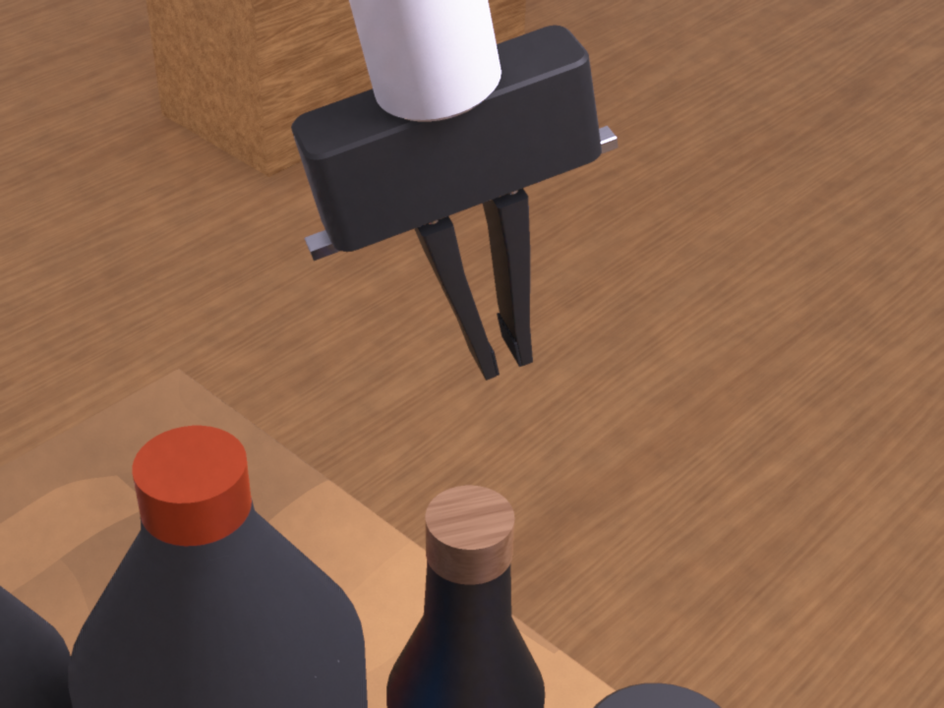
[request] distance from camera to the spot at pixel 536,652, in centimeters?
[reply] about 71.4 cm
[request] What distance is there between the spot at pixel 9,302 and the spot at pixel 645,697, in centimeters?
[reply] about 187.5 cm
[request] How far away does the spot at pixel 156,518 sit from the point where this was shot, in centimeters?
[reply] about 36.3 cm
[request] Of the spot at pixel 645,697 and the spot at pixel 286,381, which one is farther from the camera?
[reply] the spot at pixel 286,381
